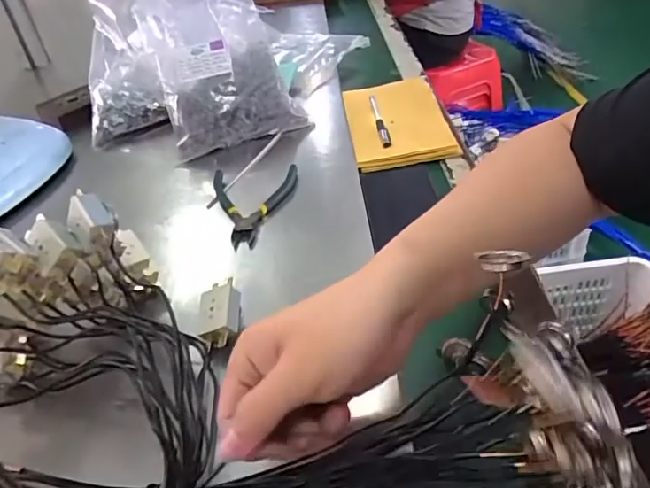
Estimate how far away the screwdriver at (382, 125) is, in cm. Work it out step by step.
Edge pixels: (371, 96), (389, 147)
Real span parallel to the image plane ≈ 7.3 cm
Span in the image = √((389 − 371)² + (147 − 96)²) = 54 px
Focal length ≈ 520 px
Depth = focal length × real span / span in the image = 520 × 7.3 / 54 = 70.3 cm
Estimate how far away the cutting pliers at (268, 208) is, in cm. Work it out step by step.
Edge pixels: (296, 165), (233, 249)
Real span parallel to the image plane ≈ 10.8 cm
Span in the image = √((296 − 233)² + (249 − 165)²) = 105 px
Depth = focal length × real span / span in the image = 520 × 10.8 / 105 = 53.5 cm
